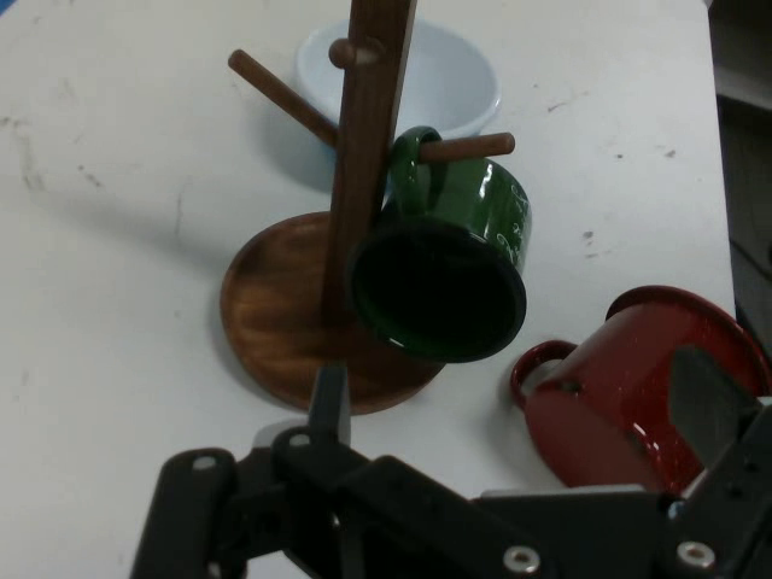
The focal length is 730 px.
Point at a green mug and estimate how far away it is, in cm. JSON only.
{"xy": [436, 284], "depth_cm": 41.5}
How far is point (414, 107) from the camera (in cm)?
56.2
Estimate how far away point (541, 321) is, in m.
0.473
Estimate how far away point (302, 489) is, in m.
0.125
